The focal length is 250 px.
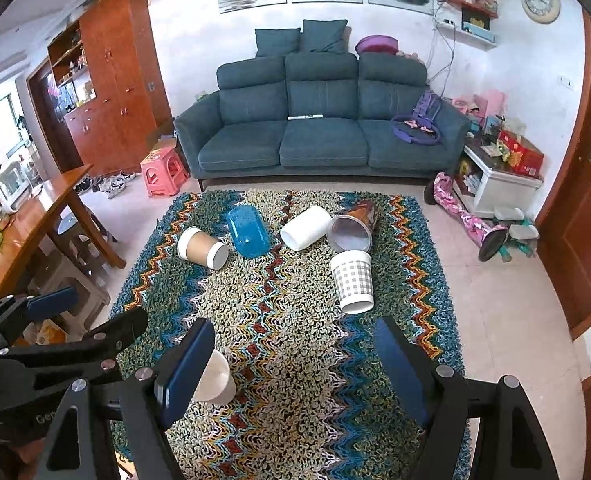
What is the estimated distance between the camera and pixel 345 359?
33.1 centimetres

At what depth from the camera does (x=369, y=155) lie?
4.768 ft

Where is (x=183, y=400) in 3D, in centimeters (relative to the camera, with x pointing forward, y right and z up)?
(6.9, -3.9, -5.5)

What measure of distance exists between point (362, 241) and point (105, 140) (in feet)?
9.400

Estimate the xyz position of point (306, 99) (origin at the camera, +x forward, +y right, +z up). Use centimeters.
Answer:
(176.1, 8.9, 110.5)

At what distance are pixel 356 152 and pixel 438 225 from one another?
27.29 inches

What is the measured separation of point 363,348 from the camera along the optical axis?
1.118 feet

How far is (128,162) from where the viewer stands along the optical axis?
7.112 ft

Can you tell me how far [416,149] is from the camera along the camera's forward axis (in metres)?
1.388

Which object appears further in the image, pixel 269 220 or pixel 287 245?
pixel 269 220

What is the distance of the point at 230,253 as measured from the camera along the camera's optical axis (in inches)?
19.37

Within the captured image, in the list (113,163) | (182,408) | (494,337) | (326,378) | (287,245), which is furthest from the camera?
(113,163)

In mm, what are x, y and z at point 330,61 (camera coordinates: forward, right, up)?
(1553, 264, 1356)

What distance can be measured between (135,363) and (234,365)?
18.2 cm

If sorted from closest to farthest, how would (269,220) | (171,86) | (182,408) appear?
(182,408), (269,220), (171,86)

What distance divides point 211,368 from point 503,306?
1433 mm

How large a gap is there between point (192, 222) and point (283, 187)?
3.629ft

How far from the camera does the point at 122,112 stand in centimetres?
179.2

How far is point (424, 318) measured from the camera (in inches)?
14.39

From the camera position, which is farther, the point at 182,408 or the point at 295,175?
the point at 295,175

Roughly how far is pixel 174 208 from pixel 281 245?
0.338 metres

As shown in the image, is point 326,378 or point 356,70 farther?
point 356,70

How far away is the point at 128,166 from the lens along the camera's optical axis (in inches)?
86.83
